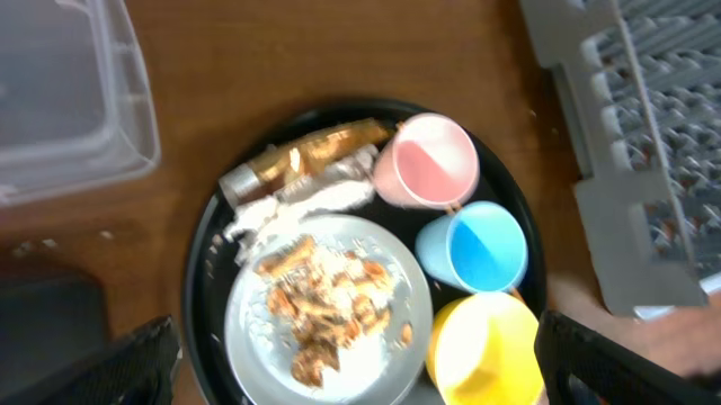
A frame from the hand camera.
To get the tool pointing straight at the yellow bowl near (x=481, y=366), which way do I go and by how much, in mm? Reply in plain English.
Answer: You'd go 125 millimetres to the right and 246 millimetres down.
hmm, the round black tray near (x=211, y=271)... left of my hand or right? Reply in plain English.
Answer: My answer: left.
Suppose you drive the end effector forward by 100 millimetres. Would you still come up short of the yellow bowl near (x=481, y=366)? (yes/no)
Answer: yes
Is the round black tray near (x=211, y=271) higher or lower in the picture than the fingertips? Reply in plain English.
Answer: The round black tray near (x=211, y=271) is higher in the picture.
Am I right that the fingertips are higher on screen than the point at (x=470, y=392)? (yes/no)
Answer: Yes.
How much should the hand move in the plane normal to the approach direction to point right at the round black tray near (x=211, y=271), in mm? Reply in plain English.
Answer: The in-plane displacement from the gripper axis to the round black tray near (x=211, y=271) amounts to 129 millimetres to the left and 119 millimetres down.
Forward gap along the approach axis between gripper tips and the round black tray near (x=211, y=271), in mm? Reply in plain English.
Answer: 185 millimetres forward.
